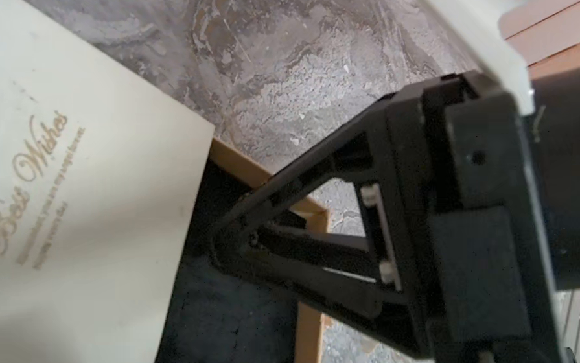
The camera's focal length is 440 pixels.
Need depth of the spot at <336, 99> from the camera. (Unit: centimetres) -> 29.6 cm
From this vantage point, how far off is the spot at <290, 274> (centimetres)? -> 14.1 cm
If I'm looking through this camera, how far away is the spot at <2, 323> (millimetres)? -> 107 mm
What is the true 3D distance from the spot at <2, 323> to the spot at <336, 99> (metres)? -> 0.228 m
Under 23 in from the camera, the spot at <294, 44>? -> yes
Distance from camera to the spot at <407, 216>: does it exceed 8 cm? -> yes
